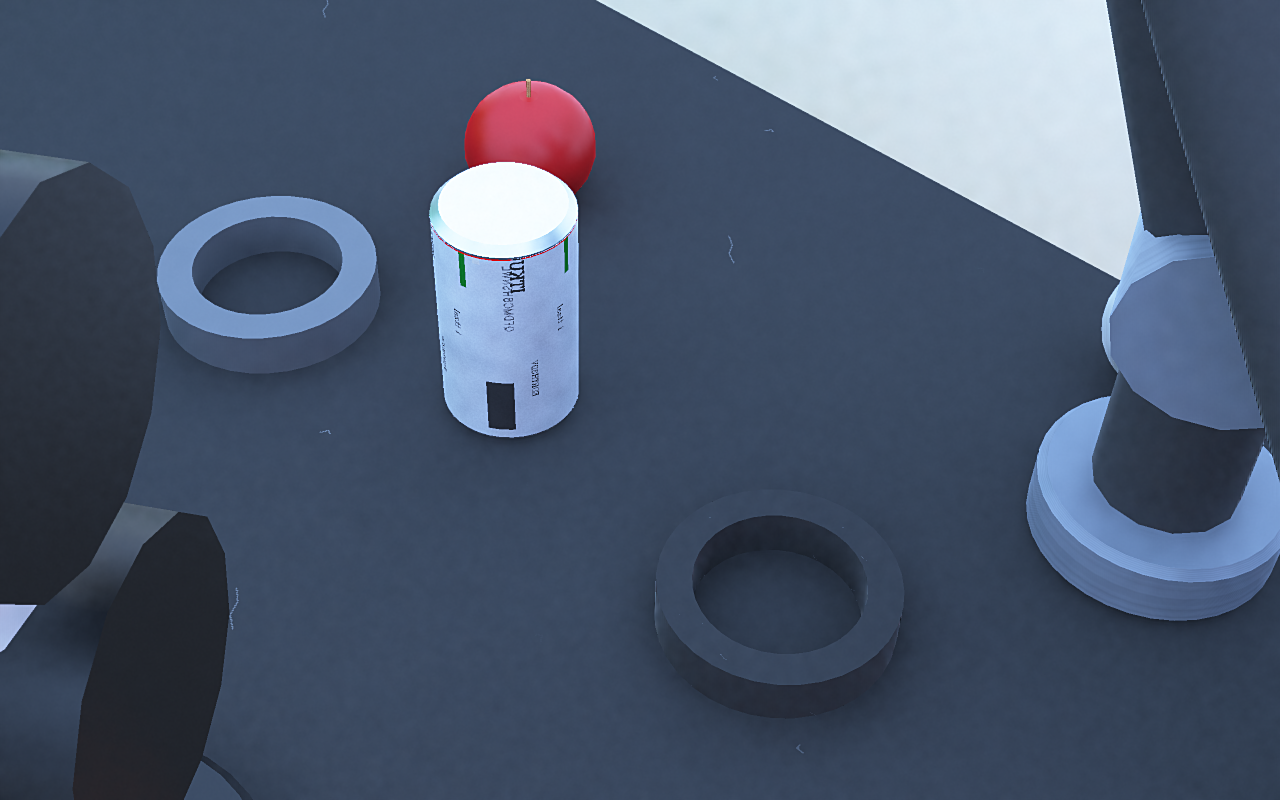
[request] Which would the camera see as farther away: the point at (32, 334) or the can at (507, 298)?
[reply] can at (507, 298)
[request] which of the point at (780, 33) and the point at (319, 339) does the camera see from farther away
[reply] point at (780, 33)
[request] How far away does the point at (474, 175) sit from the point where this was shot, in inches? Leave out the unit.
[reply] 30.8
[request] Not the pixel distance, the real one: how far is the point at (588, 60) from the can at (507, 298), in inches? Leave out the unit.
[reply] 13.3
